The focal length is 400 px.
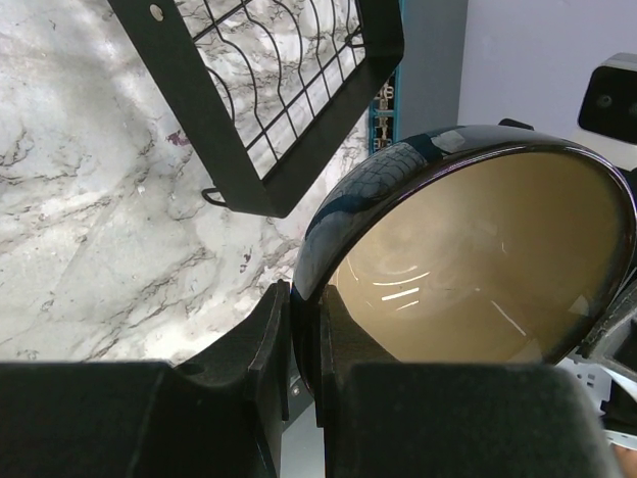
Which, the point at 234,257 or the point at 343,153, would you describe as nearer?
the point at 234,257

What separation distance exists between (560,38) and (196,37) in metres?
0.636

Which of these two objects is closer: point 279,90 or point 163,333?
point 163,333

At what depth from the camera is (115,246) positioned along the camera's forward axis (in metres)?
0.277

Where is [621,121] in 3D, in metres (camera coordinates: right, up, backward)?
(0.181, 0.070, -0.234)

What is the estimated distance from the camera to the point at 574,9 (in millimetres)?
636

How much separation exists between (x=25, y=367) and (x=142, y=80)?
284 millimetres

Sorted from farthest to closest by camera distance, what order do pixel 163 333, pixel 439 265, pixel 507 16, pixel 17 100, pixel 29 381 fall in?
pixel 507 16 > pixel 163 333 > pixel 17 100 > pixel 439 265 > pixel 29 381

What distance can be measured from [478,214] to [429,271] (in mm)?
33

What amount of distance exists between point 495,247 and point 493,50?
681 millimetres

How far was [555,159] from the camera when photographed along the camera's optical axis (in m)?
0.132

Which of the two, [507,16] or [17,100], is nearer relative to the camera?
[17,100]

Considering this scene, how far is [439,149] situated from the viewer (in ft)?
0.375

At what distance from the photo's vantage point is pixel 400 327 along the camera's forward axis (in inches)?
7.18

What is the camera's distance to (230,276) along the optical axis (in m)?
0.377

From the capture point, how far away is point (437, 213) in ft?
0.552

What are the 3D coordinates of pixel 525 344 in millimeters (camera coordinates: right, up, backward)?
(92, -47, -175)

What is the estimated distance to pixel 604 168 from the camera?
12.0 cm

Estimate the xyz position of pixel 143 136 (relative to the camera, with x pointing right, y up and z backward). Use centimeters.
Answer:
(-12.2, 7.2, -28.0)

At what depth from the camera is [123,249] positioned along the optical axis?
0.923ft

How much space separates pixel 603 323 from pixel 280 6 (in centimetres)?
36.3

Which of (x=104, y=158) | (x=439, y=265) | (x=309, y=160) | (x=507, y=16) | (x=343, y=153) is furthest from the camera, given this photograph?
(x=507, y=16)

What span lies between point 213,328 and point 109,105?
206 mm
